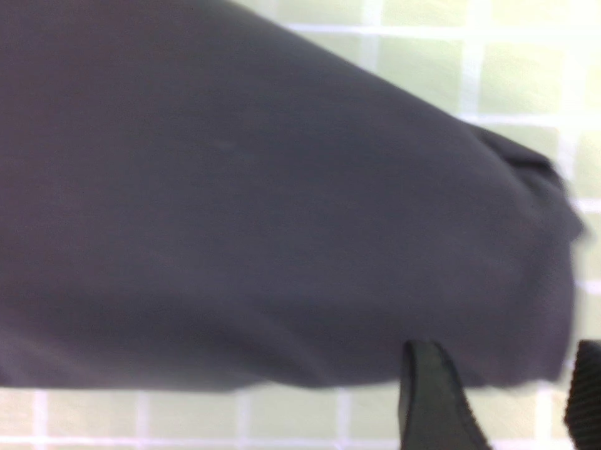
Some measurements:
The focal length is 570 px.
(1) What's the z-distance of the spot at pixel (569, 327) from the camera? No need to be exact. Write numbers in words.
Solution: twenty-six centimetres
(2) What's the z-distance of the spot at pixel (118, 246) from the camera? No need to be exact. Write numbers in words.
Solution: twenty-six centimetres
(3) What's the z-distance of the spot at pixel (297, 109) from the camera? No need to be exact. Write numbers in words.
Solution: twenty-six centimetres
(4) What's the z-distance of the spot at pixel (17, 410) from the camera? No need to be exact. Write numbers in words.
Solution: twenty-seven centimetres
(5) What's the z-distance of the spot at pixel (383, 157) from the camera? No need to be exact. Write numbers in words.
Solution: twenty-six centimetres
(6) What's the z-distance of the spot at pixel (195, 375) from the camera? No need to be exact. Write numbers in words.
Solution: twenty-seven centimetres
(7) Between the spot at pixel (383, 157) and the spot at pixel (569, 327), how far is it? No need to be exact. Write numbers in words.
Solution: twelve centimetres
